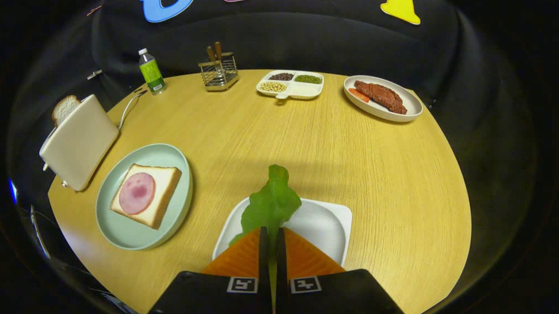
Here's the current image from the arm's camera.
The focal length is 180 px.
distance from camera to the surface at (169, 241)?

~18.2 cm

Based on this photo, what's the distance between the surface at (337, 46) and the surface at (302, 103)?

~32.5 cm

How far into the scene is the surface at (178, 243), counting from the camera?

~18.1 cm

How far from the camera would you say the surface at (402, 142) is?

~28.5 cm

How much farther from the camera is the surface at (212, 66) than the surface at (159, 199)?

~21.0 cm

What's the z-distance of the surface at (337, 46) from the camera?

~46.3 cm

